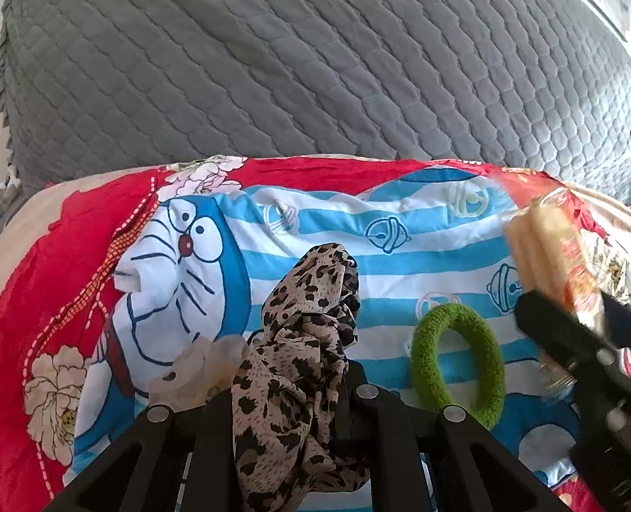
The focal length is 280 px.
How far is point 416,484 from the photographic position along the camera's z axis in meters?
0.04

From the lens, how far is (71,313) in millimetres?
166

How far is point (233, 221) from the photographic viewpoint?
0.21m

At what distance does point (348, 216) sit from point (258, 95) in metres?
0.27

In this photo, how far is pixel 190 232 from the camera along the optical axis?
0.645 feet

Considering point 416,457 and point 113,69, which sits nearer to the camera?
point 416,457

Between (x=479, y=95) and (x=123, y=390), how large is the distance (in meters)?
0.58

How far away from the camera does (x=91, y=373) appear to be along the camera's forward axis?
0.10 m

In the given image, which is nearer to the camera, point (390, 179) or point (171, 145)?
point (390, 179)

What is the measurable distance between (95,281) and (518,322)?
0.30 meters

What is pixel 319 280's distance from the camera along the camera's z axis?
106 millimetres

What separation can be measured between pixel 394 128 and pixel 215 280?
35.5 centimetres

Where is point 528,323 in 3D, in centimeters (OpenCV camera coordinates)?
(8.7, 2.7, 8.8)

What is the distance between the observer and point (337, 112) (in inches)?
14.91

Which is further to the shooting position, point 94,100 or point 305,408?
point 94,100

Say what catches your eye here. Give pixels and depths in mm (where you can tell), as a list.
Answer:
- cream scrunchie (204, 366)
- grey quilted headboard (313, 67): 336 mm
- green hair tie (456, 362)
- blue striped Doraemon cloth (313, 235): 219 mm
- leopard-print scrunchie (304, 344): 79 mm

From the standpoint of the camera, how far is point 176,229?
19.4 cm

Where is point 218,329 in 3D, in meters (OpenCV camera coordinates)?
(-0.066, 0.050, 0.179)
